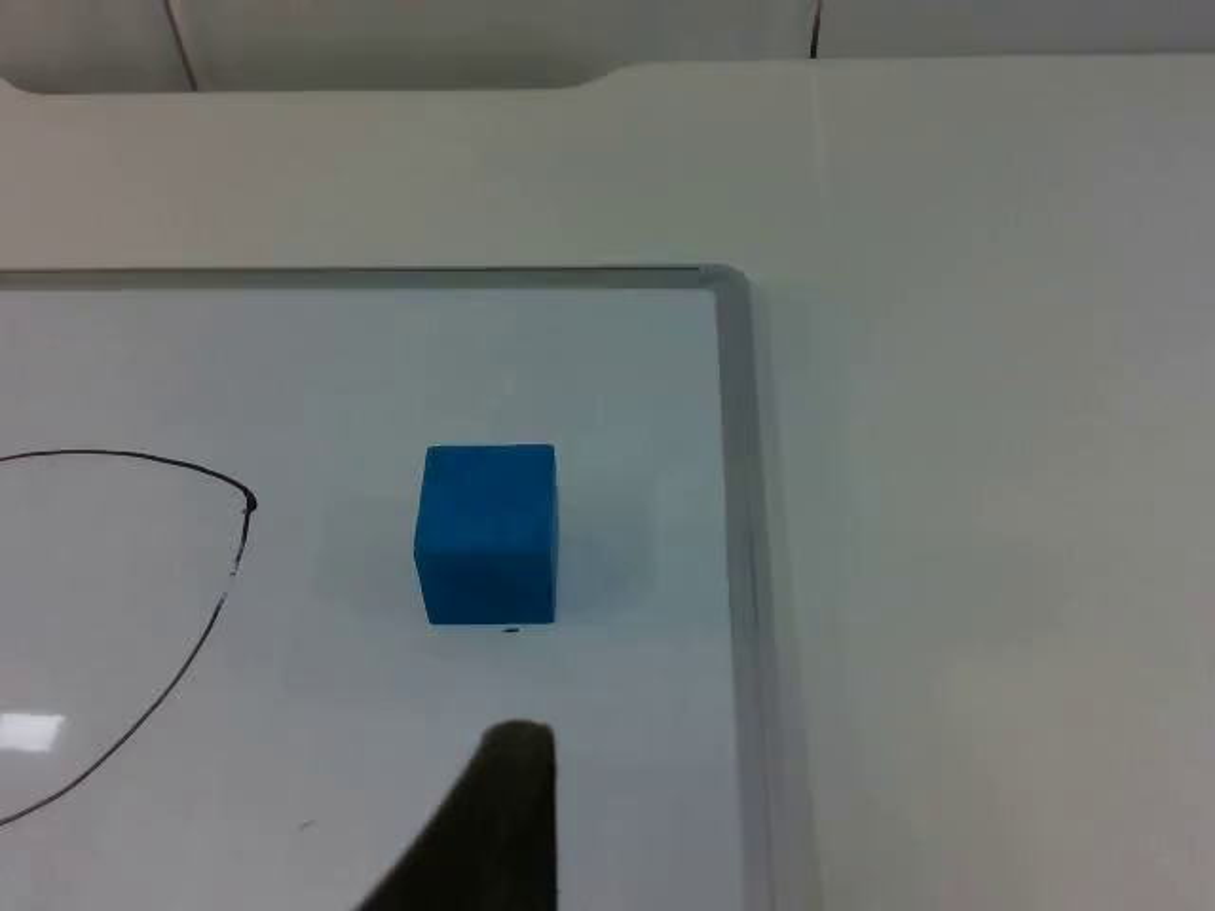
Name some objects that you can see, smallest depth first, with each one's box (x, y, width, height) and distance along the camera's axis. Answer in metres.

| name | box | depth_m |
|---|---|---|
| blue cube | [414, 444, 144, 180] | 0.411 |
| whiteboard | [0, 270, 767, 641] | 0.435 |

